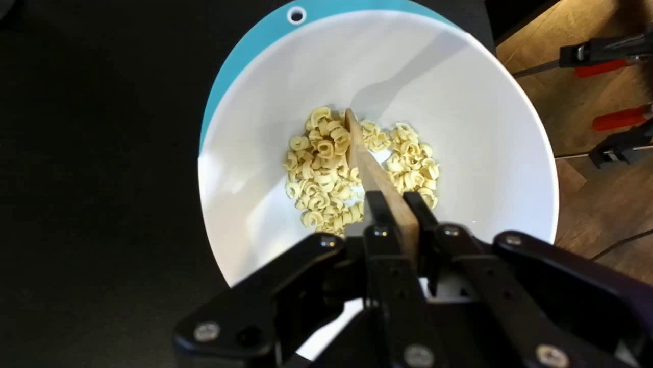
I want to know how far the point at (363, 333) is from the camera. Answer: 8.6cm
From the camera's point of view, is the point at (93, 101) or the point at (620, 175) farther away? Answer: the point at (620, 175)
am i right that the point at (621, 84) is further from camera than the point at (182, 348) Answer: yes
what depth is the point at (120, 248) at Answer: 45.3cm
Camera distance of the point at (519, 47)? Answer: 126.4cm
Can you measure the point at (182, 348) to the point at (621, 84)? Answer: 162.0cm
